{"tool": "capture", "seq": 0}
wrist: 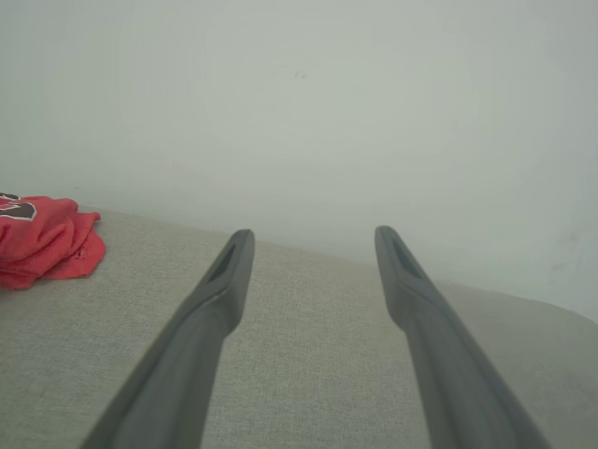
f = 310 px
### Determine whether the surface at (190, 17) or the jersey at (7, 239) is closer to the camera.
jersey at (7, 239)

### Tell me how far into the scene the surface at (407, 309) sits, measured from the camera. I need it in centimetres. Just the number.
7.5

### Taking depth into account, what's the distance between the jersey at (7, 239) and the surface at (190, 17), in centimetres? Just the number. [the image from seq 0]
42.5

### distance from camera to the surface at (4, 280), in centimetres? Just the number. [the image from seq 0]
29.6

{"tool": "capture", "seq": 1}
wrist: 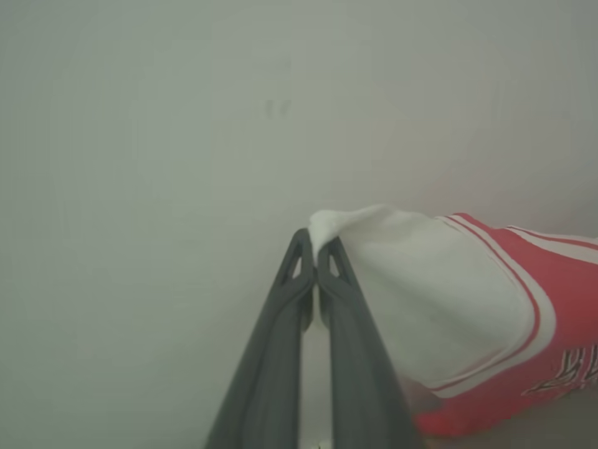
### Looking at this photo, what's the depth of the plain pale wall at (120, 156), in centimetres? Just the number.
25.1

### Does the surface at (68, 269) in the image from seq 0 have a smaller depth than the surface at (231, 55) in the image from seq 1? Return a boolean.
False

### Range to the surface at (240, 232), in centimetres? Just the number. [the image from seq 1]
28.3

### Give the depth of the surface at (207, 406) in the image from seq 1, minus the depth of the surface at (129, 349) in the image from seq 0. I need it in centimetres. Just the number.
8.1

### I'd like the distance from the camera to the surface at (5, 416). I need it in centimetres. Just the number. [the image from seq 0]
21.1

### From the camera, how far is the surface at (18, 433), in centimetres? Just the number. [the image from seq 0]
20.5

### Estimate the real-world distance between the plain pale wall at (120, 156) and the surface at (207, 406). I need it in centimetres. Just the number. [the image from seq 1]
28.0

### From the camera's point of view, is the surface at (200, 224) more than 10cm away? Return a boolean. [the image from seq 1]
True

